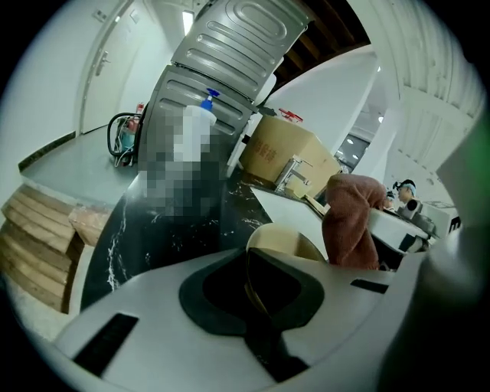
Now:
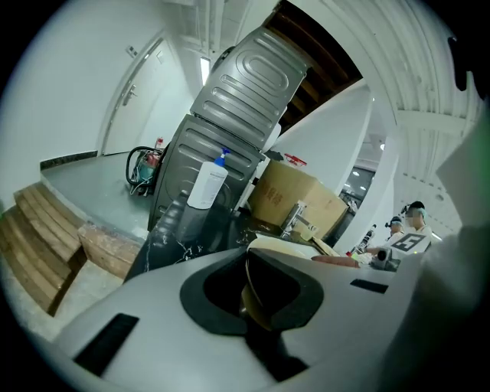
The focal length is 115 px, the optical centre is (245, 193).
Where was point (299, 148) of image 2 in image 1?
[294, 105]
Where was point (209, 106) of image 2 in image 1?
[193, 53]
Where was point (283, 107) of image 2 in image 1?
[280, 57]
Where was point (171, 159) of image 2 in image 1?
[152, 116]
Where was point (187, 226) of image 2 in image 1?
[173, 177]
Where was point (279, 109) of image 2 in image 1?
[275, 58]
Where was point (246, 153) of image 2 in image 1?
[236, 104]
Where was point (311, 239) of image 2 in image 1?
[304, 197]
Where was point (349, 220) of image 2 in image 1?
hidden
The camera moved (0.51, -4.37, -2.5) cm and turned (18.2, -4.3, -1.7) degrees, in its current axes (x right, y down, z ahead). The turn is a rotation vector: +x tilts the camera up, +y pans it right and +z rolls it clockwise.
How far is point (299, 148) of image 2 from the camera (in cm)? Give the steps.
In image 1: (294, 105)
Lens distortion: too large to triangulate
Depth by eye: about 163.8 cm
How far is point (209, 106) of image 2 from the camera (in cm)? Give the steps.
In image 1: (193, 53)
Lens distortion: too large to triangulate
Depth by eye: about 51.3 cm
